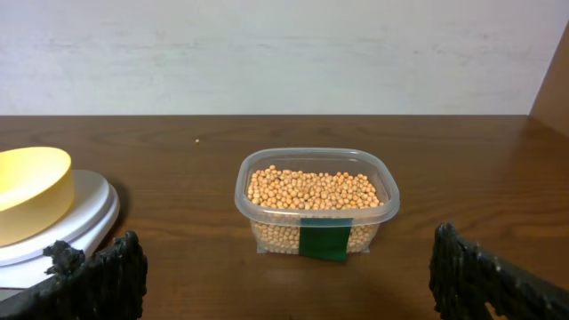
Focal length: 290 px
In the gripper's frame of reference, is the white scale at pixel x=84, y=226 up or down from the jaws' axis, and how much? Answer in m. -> The TCP, moving up or down in the end effector's frame to center on the white scale at pixel x=84, y=226, needs to go 0.111 metres down.
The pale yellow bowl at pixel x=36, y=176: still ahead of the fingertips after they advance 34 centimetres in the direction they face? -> no
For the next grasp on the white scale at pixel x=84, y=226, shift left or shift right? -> Left, no doubt.
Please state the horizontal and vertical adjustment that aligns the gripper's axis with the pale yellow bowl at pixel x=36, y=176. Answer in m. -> Move 0.278 metres to the left and 0.082 metres down.
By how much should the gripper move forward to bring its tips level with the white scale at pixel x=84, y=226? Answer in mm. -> Approximately 161 millimetres.
